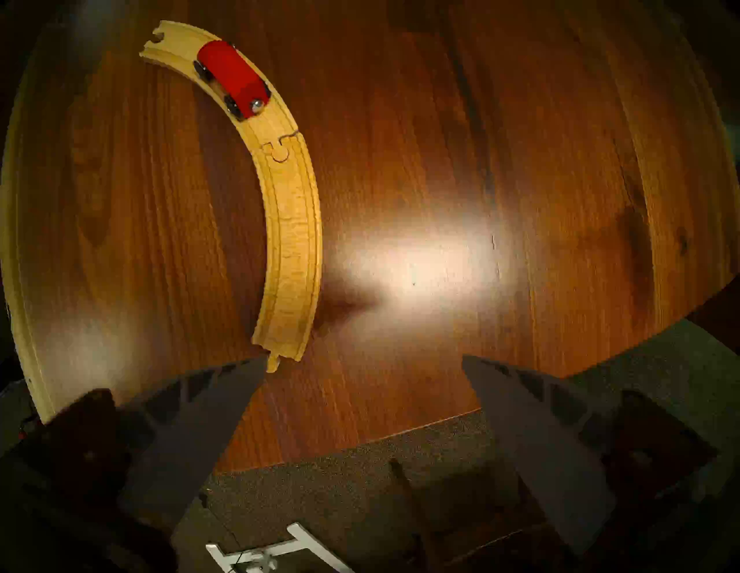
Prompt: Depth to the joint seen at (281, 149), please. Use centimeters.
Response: 19.6 cm

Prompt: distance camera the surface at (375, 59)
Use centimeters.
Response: 20.7 cm

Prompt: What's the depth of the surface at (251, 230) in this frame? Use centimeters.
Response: 21.0 cm

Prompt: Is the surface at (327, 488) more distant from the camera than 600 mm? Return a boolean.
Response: true

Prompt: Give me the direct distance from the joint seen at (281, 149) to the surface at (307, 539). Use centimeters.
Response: 151.5 cm

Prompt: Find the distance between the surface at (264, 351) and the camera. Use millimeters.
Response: 220 mm

